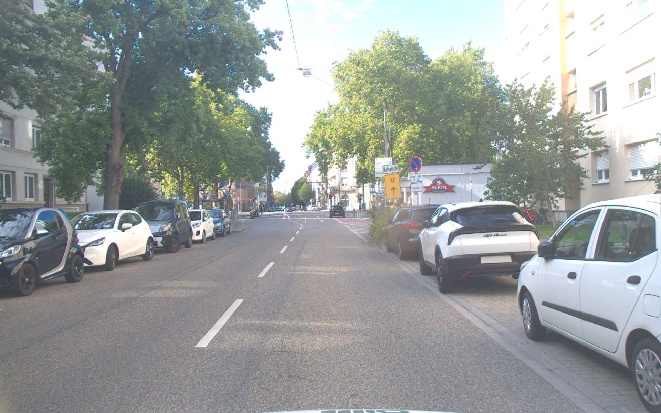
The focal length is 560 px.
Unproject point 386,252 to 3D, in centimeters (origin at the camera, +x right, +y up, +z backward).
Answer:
(173, -161, -1916)

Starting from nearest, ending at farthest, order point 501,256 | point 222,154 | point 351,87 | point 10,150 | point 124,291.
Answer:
point 501,256 → point 124,291 → point 10,150 → point 351,87 → point 222,154

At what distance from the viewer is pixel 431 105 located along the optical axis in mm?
58875

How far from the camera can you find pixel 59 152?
24677 millimetres

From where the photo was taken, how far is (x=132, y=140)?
91.6 feet

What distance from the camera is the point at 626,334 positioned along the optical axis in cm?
442

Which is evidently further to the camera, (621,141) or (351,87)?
(351,87)

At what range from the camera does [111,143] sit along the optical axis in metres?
26.3

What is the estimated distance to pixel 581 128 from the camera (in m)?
23.3

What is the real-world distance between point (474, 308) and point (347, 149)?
46.9 meters

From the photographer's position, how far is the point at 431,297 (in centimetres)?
947

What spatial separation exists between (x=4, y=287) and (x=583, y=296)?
357 inches

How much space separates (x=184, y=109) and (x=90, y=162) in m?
5.42

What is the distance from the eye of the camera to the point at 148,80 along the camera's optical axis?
1053 inches

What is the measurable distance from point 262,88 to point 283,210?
1310 inches

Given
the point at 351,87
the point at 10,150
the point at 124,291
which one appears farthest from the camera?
the point at 351,87

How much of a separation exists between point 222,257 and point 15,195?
23.0 meters

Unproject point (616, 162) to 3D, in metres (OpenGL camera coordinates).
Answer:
(11.44, 1.58, -22.65)

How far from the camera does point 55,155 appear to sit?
24595mm

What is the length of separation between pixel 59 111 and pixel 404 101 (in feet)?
142

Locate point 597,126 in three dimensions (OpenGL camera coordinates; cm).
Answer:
(1144, 318, -2431)

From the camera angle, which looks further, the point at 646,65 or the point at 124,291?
the point at 646,65

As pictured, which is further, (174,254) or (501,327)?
(174,254)
